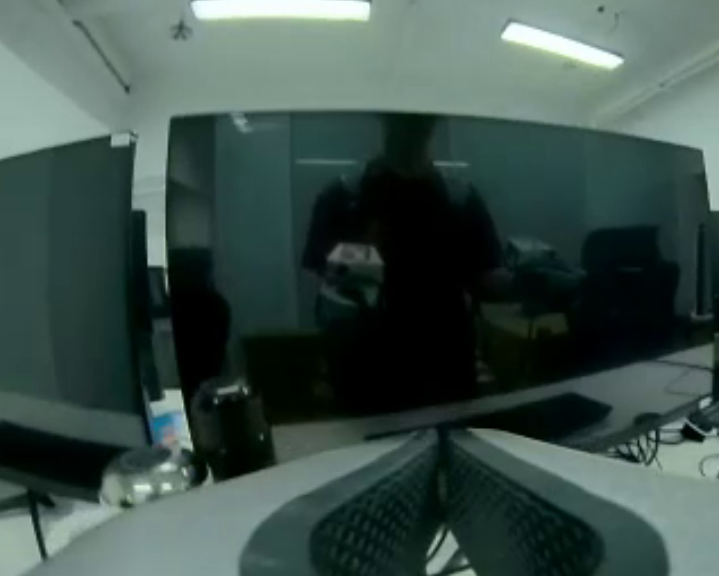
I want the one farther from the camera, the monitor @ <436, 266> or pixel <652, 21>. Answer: pixel <652, 21>
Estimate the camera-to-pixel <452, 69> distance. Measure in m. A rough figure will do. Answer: 3.1 m
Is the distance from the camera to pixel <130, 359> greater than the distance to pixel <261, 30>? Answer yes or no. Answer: no
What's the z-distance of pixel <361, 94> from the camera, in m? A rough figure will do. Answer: 3.2 m
